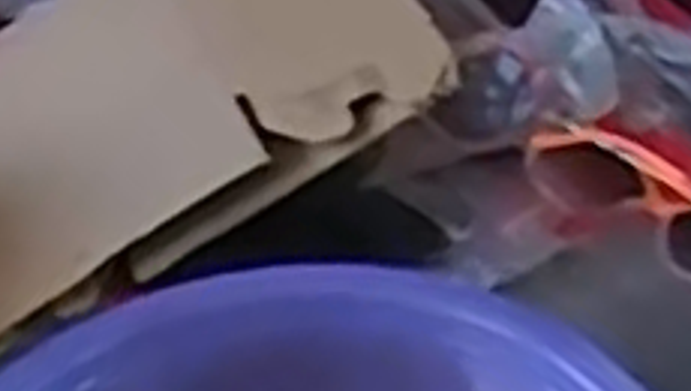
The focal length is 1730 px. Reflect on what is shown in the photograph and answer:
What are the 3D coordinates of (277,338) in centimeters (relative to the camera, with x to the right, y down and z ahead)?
(-2.7, 5.7, 69.4)

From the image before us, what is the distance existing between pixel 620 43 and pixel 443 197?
0.385ft

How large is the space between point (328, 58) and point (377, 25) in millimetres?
30

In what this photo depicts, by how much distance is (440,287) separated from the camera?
685mm

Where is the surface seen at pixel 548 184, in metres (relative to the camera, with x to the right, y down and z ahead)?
(0.100, -0.005, 0.860)

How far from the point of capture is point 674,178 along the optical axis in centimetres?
82.4

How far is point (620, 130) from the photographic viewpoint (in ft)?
2.807

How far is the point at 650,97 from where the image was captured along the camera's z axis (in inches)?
34.17

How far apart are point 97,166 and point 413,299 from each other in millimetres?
231

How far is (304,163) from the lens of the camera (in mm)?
807

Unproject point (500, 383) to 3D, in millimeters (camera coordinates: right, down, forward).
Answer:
(60, 73, 683)

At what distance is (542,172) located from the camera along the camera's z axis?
0.861m

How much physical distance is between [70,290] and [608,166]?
0.267 m

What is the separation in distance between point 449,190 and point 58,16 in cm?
24.4

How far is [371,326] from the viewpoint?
69.3 cm

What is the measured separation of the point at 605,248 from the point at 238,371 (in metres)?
0.224

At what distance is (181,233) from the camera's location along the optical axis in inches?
31.92

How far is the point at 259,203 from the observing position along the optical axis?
80.7 centimetres
